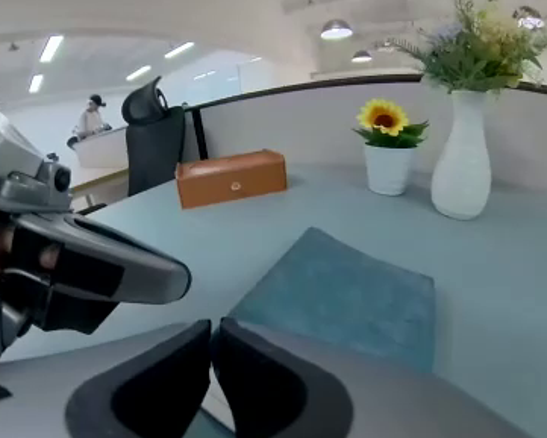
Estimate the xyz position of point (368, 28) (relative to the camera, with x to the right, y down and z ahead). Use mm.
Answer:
(2534, -4459, 4507)

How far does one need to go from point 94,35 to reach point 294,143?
271.3 cm

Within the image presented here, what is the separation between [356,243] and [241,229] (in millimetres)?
175

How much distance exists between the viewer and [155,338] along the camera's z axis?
7.7 centimetres

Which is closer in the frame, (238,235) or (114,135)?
(238,235)

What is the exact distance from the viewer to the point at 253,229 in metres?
0.369

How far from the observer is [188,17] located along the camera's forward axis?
2.364 meters

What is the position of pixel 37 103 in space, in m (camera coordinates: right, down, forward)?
(-4.643, -2.375, 2.730)

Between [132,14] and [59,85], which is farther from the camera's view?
[59,85]

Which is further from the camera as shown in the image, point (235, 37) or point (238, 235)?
point (235, 37)

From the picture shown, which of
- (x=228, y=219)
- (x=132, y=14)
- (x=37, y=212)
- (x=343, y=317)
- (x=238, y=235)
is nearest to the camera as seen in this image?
(x=37, y=212)

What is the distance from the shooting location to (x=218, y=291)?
0.793ft

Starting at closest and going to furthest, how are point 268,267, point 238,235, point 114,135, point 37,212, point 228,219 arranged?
point 37,212 → point 268,267 → point 238,235 → point 228,219 → point 114,135

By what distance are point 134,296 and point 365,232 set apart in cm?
31.6

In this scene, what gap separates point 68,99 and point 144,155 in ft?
15.976

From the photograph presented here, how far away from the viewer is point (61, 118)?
319.7 cm

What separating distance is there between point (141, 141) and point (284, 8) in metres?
5.117

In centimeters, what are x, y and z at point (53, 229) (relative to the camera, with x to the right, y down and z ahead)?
(-10.9, 0.7, 8.2)

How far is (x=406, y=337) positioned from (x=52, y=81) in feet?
19.175

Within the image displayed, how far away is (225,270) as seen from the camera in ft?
0.908

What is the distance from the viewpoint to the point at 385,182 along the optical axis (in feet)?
1.489

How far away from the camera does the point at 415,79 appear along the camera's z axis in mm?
510

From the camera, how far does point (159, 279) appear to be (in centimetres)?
11.7
